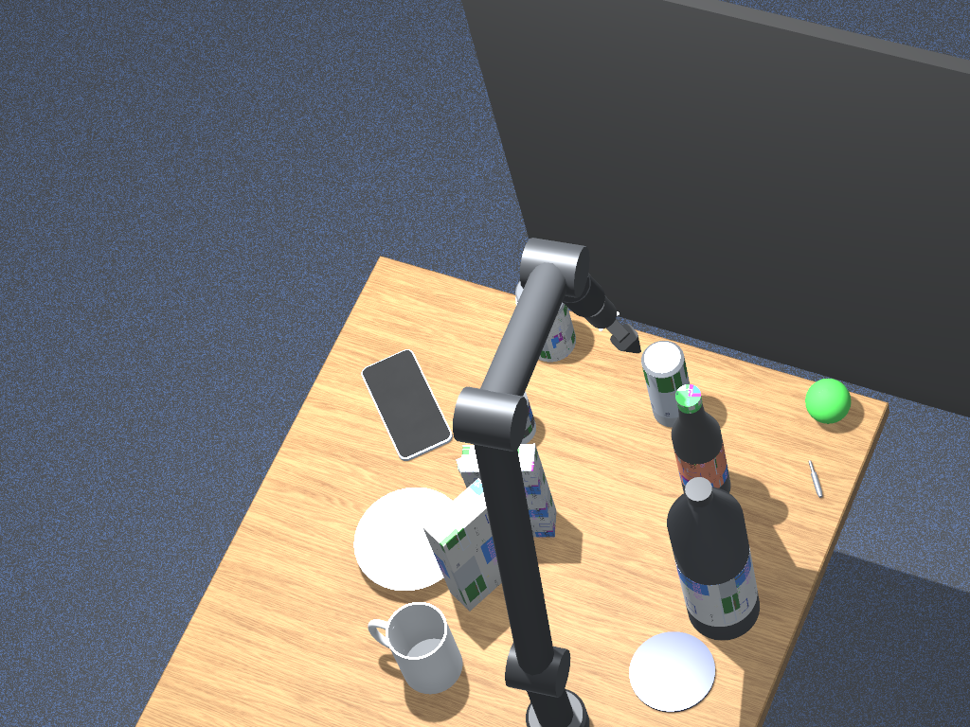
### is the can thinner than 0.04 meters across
no

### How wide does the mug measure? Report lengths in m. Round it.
around 0.1 meters

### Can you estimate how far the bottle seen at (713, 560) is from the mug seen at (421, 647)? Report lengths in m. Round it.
around 0.4 meters

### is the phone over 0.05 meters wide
yes

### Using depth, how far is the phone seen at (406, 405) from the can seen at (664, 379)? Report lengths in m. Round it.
around 0.4 meters

